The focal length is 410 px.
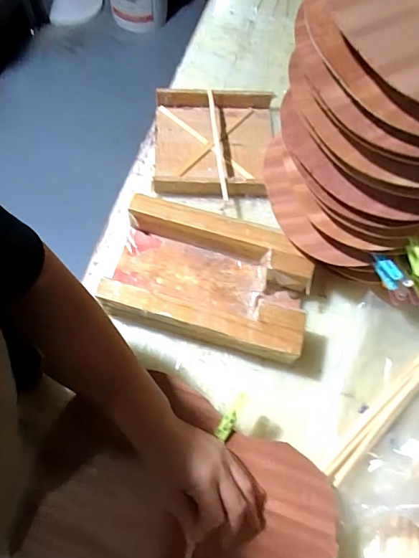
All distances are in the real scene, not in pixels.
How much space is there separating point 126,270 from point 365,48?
39.3 centimetres

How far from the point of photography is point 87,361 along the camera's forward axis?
15.56 inches

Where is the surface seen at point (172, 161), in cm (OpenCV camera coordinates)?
(-6.2, -19.8, 68.4)

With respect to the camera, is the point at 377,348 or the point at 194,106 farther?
the point at 194,106

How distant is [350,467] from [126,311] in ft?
1.114

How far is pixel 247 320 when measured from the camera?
20.46 inches

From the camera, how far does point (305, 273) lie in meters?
0.555

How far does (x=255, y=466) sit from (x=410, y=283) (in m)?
0.307

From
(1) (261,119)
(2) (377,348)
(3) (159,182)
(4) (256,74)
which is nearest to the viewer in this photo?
(2) (377,348)

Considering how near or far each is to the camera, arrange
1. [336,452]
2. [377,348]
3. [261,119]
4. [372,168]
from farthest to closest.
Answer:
[261,119] > [377,348] > [336,452] > [372,168]

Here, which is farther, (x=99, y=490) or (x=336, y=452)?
(x=336, y=452)

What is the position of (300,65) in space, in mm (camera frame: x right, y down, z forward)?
(98, -231, 442)

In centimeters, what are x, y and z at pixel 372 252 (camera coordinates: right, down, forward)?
(20.2, -3.3, 50.6)

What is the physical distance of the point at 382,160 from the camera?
1.356ft

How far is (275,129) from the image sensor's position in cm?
71.4

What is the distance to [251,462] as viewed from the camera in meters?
0.455

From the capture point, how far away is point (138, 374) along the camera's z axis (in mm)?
409

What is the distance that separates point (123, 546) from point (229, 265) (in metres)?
0.366

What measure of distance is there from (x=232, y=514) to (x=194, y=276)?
30.8cm

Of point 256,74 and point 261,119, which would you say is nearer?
point 261,119

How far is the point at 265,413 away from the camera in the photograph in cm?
53.4

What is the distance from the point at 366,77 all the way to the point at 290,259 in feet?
0.800

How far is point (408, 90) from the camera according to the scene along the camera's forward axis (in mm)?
355
